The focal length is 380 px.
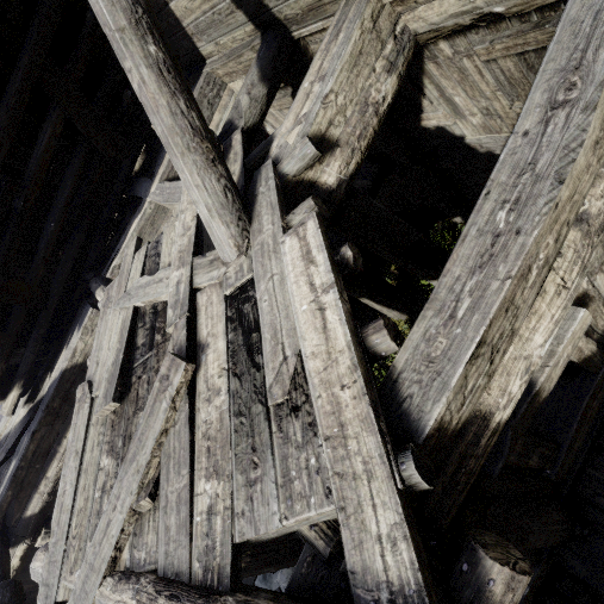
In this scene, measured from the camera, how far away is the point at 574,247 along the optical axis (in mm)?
2252

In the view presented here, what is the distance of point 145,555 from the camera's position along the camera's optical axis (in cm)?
279

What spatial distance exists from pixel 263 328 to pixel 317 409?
0.91 m

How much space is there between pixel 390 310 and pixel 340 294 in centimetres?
557

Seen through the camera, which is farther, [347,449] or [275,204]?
[275,204]

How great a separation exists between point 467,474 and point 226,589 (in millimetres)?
1564

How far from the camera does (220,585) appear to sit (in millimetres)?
2180

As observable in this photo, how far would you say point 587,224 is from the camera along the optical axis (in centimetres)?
225

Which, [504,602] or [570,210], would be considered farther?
[570,210]

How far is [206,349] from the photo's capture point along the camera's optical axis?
3.34 meters

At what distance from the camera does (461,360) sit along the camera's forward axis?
1991 mm

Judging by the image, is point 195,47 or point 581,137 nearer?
point 581,137

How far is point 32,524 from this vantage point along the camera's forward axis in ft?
23.2

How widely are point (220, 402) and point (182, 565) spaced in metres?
1.08

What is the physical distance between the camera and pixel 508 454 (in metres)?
2.54

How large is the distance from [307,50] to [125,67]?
2.86m

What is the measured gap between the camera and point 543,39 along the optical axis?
143 inches

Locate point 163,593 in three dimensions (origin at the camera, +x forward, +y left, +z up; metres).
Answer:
(2.37, 0.88, -1.86)

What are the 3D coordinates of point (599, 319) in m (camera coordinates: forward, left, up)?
(3.14, -2.54, -0.16)

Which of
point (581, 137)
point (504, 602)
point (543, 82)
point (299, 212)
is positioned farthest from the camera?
point (299, 212)

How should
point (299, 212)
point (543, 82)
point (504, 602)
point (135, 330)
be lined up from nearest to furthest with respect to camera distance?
point (504, 602), point (543, 82), point (299, 212), point (135, 330)

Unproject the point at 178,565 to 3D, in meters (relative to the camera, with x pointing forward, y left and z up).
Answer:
(2.50, 0.83, -1.77)

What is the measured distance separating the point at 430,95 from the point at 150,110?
3870 millimetres
